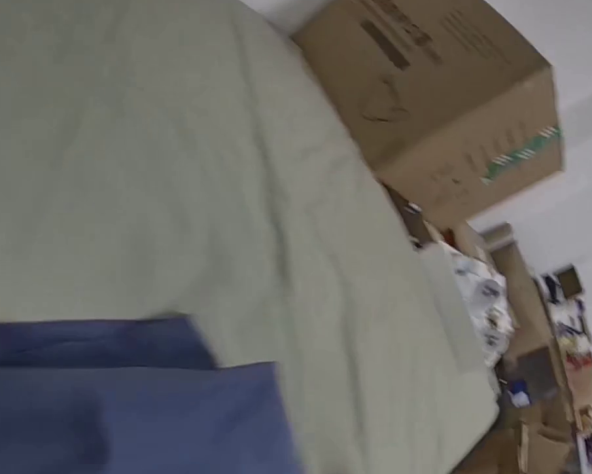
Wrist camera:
Looking at this photo, is the spot at 216,196 or the spot at 483,245 farther from where the picture was taken?
the spot at 483,245
What is the distance between the camera and the spot at 298,413, in inches? Roughly is fine. Spell it out.
eleven inches
Is the spot at 541,232 in excess of 52 inches from the lens? Write 1 for yes and 0 for no.
1
Depth to the spot at 233,78, please. Give it in inches. Roughly is fine. Spell it out.
twenty-one inches
How far do you reckon the spot at 352,251 is from the spot at 233,78, in inches? Roughly is fine. Spell it out.
twelve inches
What depth would a depth sensor at the camera report for the spot at 359,105, in inches? Roughly is fine. Spell it out.
thirty-six inches
What depth would a depth sensor at the camera report for the spot at 352,251, in inches? Roughly is fine. Spell it out.
twenty inches
What distance separates the spot at 298,413 from the spot at 483,245, in inches? Roughly is fine. Spell it out.
sixty-five inches
